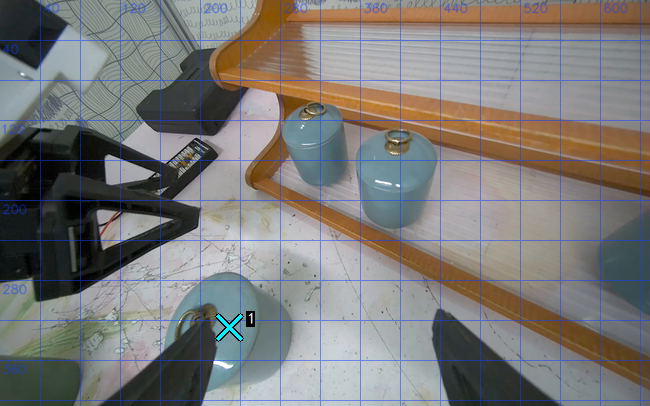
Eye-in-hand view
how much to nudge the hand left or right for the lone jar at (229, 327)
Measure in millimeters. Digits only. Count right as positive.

-71

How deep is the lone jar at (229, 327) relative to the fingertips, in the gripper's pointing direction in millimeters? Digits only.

50

